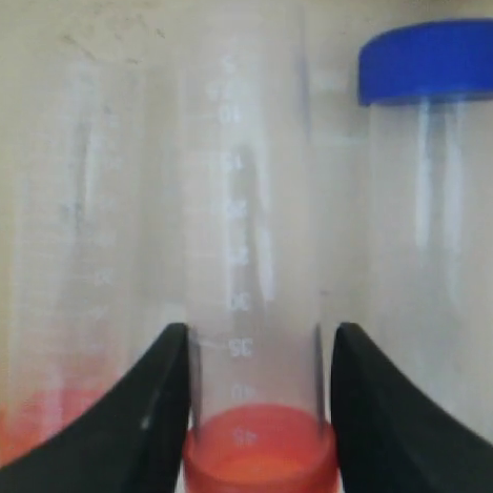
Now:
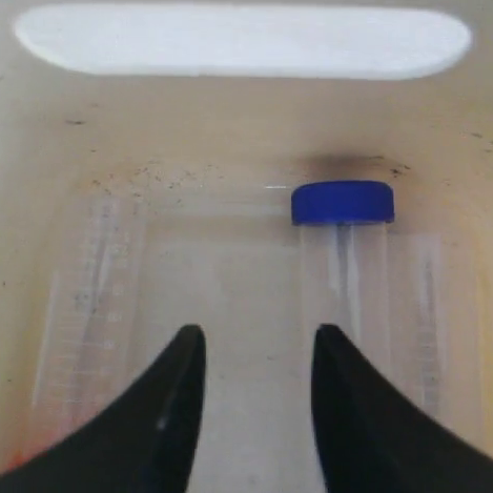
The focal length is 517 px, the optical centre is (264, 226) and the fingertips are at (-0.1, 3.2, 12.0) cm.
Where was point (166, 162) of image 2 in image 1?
[174, 5]
